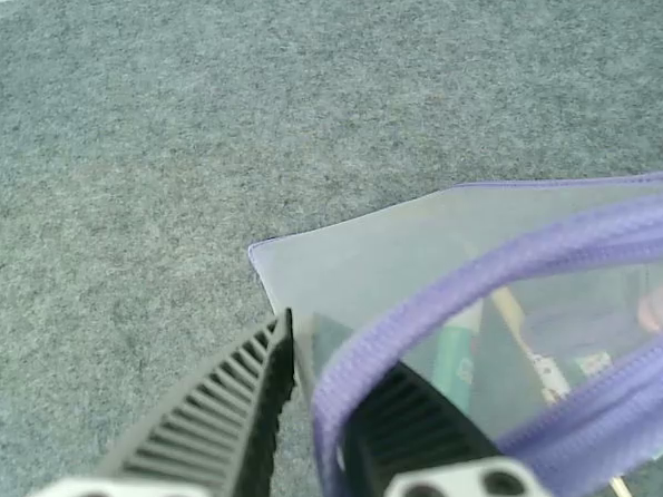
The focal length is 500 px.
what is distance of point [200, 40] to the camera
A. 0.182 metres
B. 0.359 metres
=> B.
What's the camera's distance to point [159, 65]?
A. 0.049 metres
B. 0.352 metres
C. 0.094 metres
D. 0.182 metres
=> B.
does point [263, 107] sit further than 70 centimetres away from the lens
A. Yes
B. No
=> B.
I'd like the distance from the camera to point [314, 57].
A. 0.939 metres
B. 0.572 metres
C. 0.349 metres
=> C.
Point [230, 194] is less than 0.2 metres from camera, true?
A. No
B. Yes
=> A.
